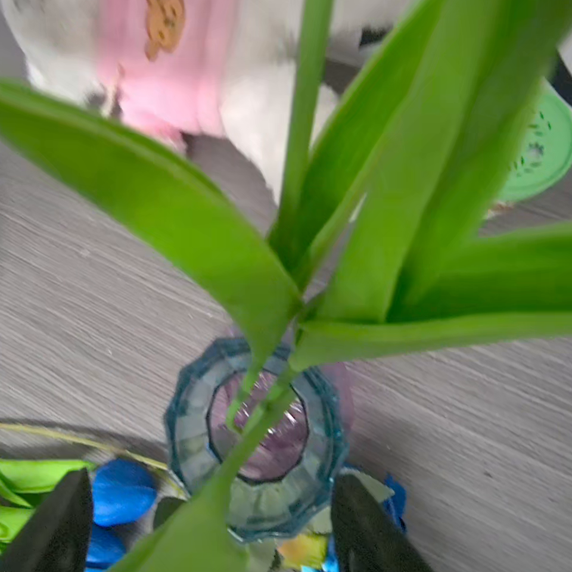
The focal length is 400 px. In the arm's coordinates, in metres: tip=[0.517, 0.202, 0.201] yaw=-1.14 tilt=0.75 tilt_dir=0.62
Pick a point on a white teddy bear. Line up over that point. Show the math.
White teddy bear: pixel (152, 4)
Spot straight below the gripper: (277, 422)
Error right in the picture ≈ -0.065 m
Error up in the picture ≈ 0.235 m
Picture right, in the arm's axes = (cos(yaw), sin(yaw)) = (cos(-1.14), sin(-1.14)) = (0.418, -0.909)
Picture up, in the arm's axes = (-sin(yaw), cos(yaw)) = (0.909, 0.418)
Move = error right × picture right + error up × picture up = -0.065 × (0.418, -0.909) + 0.235 × (0.909, 0.418) = (0.186, 0.157) m
New position = tip + move = (0.517, 0.202) + (0.186, 0.157) = (0.703, 0.359) m
Distance to move = √(0.186² + 0.157²) = 0.243 m
Lined up before the move (within 0.02 m)? 0.243 ≥ 0.02, so no
